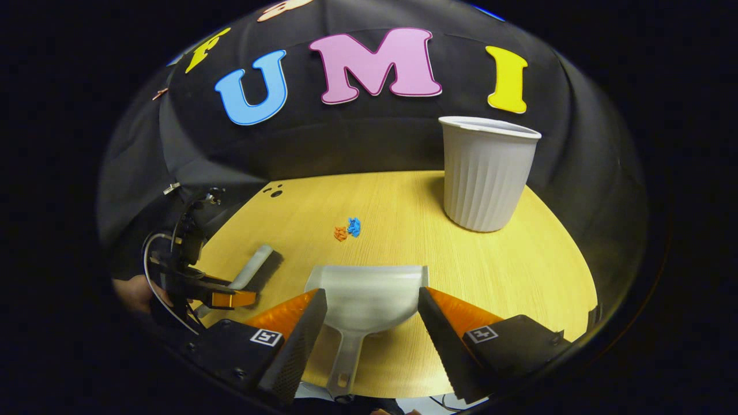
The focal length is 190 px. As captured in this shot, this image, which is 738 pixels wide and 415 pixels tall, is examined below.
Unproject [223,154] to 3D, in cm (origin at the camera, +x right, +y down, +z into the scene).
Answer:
(-72.8, -32.8, 65.8)

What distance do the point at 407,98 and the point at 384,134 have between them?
17.4 cm

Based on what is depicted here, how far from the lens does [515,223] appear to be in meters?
0.376

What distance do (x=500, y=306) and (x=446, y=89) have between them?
690 millimetres

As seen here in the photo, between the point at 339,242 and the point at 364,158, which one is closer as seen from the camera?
the point at 339,242

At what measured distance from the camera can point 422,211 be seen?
1.566 ft

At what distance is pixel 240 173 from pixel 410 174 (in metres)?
0.795

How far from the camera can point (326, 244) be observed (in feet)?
1.389

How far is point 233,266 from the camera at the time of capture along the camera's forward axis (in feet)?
1.248

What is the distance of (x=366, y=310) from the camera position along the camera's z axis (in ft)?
0.848

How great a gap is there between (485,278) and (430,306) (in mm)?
246

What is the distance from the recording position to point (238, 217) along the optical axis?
1.910 feet

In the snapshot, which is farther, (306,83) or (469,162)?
(306,83)

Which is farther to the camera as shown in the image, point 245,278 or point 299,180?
point 299,180

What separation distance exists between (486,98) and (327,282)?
2.581 feet

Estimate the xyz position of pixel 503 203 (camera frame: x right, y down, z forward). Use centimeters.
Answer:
(28.2, -2.2, 31.3)

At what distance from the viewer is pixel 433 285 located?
291 mm

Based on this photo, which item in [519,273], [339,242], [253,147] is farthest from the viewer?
[253,147]

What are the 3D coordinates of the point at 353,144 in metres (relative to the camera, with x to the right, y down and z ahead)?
(-0.059, -0.284, 0.642)

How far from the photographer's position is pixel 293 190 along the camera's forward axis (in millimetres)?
704

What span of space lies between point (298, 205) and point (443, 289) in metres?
0.518

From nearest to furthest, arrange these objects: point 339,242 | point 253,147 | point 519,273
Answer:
point 519,273 → point 339,242 → point 253,147

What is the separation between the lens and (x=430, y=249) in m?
0.364
